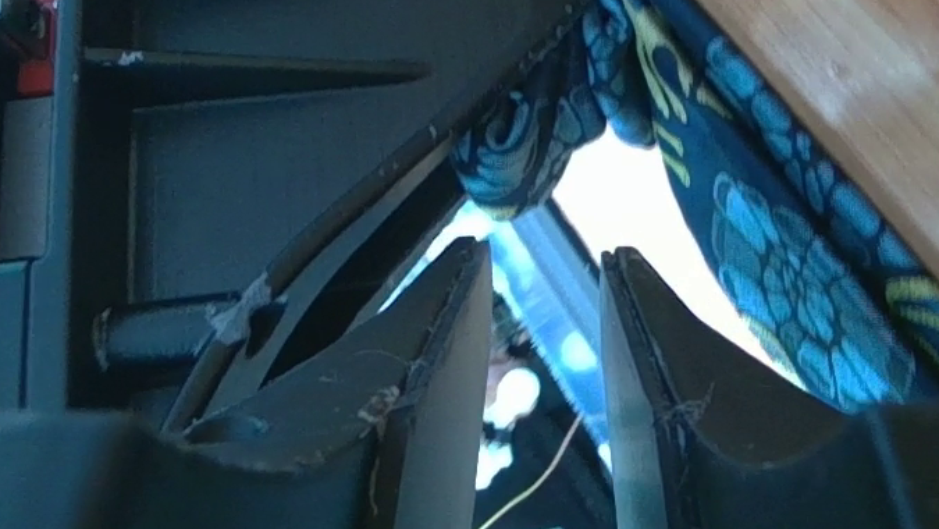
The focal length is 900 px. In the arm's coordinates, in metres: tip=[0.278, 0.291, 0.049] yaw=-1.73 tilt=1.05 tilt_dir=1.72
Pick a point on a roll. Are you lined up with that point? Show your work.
Roll: pixel (522, 124)
Where the gripper would land, going straight down: (689, 167)
Offset right in the picture ~ -0.020 m
Offset up in the picture ~ 0.006 m
Picture right, in the arm's axes = (cos(yaw), sin(yaw)) = (cos(-1.73), sin(-1.73)) = (-0.159, -0.987)
Picture up, in the arm's axes = (-sin(yaw), cos(yaw)) = (0.987, -0.159)
Move = offset right * picture right + offset up * picture up = -0.020 * (-0.159, -0.987) + 0.006 * (0.987, -0.159) = (0.009, 0.019) m
New position = tip + move = (0.278, 0.291) + (0.009, 0.019) = (0.287, 0.310) m
Length of the move = sqrt(0.009**2 + 0.019**2) = 0.021 m
Lined up (within 0.02 m)? 0.021 >= 0.02, so no
